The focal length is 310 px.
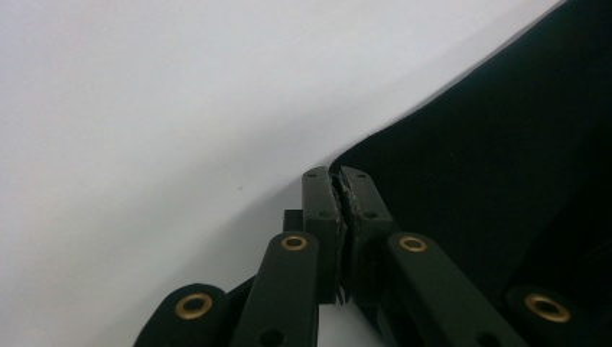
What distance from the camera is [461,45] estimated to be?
0.173 metres

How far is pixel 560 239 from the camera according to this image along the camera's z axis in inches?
5.18

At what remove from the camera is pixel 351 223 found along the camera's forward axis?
0.085 m

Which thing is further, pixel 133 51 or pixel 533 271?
pixel 133 51

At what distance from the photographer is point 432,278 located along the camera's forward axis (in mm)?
61

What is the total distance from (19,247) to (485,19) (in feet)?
0.843

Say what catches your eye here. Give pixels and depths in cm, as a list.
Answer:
- bare white tabletop (158, 109): 15.2 cm
- black cloth (490, 166): 15.2 cm

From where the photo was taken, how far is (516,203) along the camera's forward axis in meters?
0.143

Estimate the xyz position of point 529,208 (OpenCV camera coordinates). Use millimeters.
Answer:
(101, 16, 141)

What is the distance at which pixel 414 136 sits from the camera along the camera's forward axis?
152 mm

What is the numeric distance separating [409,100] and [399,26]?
0.051 m

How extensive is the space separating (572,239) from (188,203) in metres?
0.163

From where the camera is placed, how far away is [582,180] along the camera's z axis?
0.494ft

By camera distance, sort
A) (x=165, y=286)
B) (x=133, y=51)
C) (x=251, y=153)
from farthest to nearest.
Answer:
(x=133, y=51)
(x=251, y=153)
(x=165, y=286)

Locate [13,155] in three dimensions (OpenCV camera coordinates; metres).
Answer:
(-0.133, -0.008, 0.141)

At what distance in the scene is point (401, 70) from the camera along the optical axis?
0.165 m

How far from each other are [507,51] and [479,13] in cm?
2.8

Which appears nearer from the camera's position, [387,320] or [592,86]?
[387,320]
